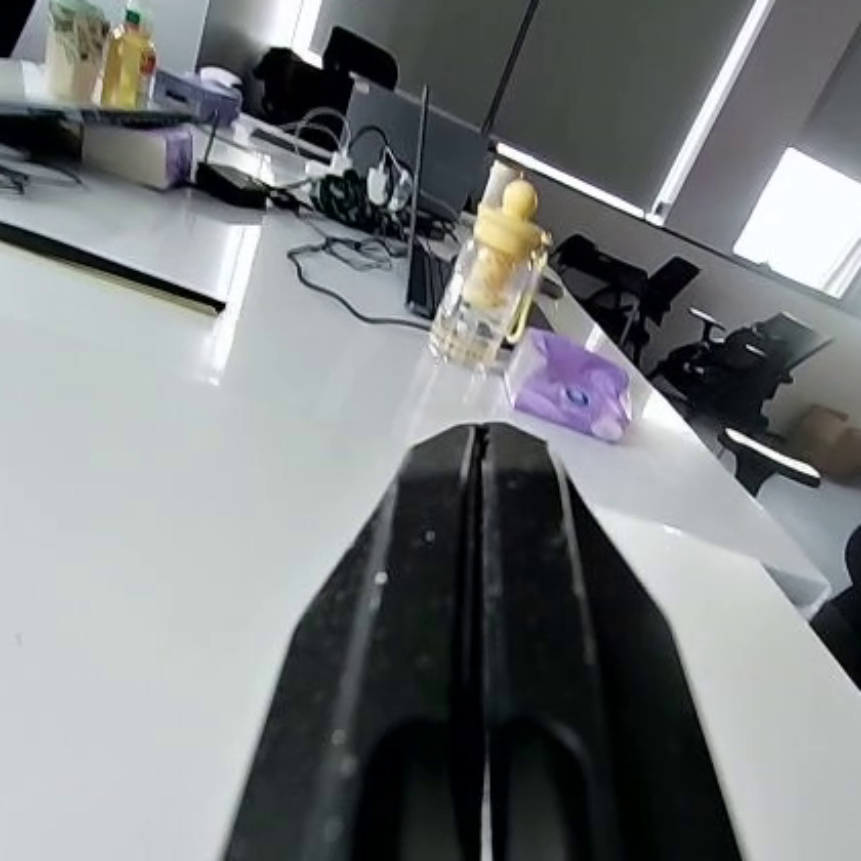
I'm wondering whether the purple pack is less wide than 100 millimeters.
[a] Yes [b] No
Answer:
[a]
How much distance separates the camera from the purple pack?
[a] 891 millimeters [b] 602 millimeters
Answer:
[b]
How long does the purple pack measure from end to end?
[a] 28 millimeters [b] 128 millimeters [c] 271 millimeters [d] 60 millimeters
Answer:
[b]
